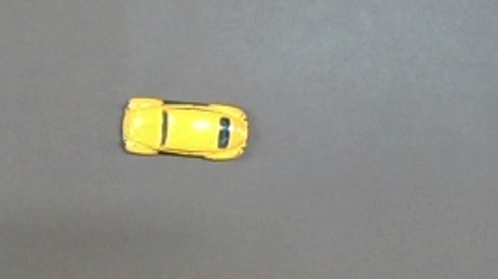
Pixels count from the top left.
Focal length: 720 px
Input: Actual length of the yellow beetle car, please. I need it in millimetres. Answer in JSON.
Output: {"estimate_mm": 106}
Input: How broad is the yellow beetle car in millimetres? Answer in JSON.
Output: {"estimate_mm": 43}
